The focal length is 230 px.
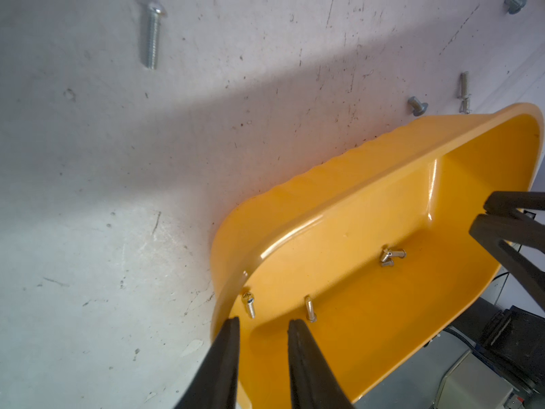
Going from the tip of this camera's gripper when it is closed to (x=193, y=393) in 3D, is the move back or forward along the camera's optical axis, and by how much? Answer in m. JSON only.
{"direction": "back", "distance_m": 0.037}

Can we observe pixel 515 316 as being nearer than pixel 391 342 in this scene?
No

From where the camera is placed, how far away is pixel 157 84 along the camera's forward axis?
0.352 feet

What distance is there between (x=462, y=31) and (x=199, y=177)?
0.818 feet

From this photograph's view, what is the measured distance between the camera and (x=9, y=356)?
11.8cm

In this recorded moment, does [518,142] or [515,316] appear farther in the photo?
[515,316]

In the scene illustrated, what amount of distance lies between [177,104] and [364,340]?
0.224m

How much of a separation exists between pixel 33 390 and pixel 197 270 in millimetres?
108

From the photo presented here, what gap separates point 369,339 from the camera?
205 millimetres

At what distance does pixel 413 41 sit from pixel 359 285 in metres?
0.201

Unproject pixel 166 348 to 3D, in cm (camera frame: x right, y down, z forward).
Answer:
(-7.7, 9.7, 16.5)

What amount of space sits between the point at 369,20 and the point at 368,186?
116mm

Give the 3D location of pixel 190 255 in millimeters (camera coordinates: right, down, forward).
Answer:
(-53, 31, 148)

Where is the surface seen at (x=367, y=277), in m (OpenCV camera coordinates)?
(0.096, 0.070, 0.237)

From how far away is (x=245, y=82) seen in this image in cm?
12.7

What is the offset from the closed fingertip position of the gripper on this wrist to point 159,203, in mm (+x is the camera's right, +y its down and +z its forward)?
(-61, -50, 31)

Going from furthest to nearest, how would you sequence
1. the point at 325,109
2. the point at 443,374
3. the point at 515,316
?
the point at 443,374, the point at 515,316, the point at 325,109

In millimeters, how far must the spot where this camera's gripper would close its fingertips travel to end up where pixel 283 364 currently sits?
124

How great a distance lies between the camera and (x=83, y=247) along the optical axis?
0.116 meters

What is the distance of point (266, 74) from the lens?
130 millimetres

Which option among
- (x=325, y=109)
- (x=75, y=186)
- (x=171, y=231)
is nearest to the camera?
(x=75, y=186)

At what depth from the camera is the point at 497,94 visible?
26.4cm

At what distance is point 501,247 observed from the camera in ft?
0.500

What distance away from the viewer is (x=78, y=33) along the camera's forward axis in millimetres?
89

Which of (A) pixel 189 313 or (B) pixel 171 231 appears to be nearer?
(B) pixel 171 231

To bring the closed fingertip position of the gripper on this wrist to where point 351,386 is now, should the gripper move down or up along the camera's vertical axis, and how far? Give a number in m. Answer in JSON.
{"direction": "down", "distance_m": 0.085}
